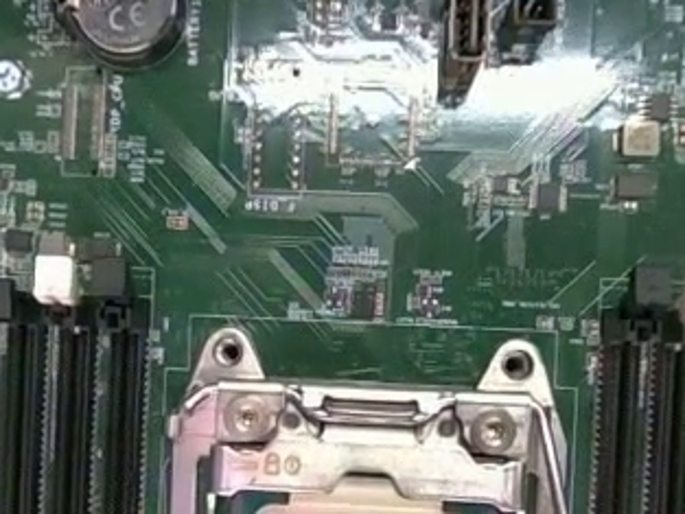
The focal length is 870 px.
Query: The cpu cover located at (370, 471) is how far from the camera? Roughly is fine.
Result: Somewhere near 16 centimeters.
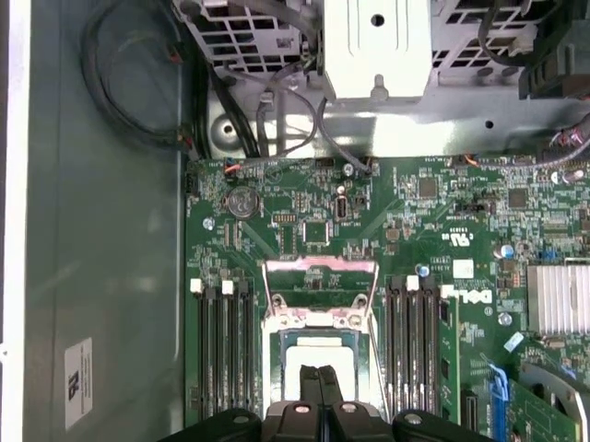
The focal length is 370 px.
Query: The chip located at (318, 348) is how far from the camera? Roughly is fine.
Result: Somewhere near 23 centimeters.
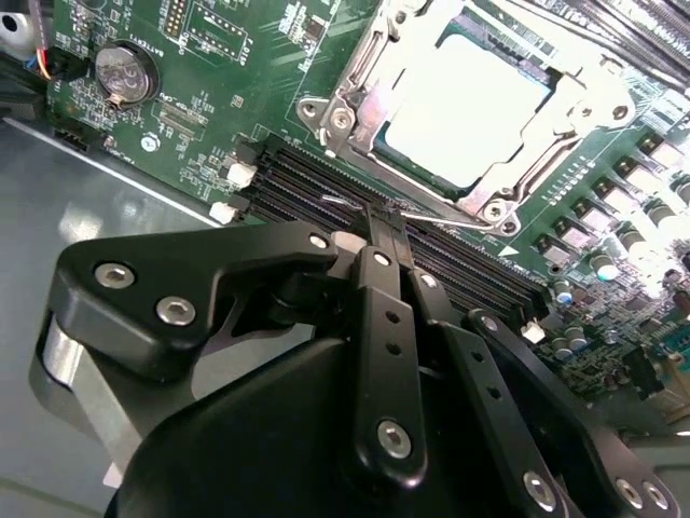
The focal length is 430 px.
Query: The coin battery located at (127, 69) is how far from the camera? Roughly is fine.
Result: Somewhere near 15 centimeters.
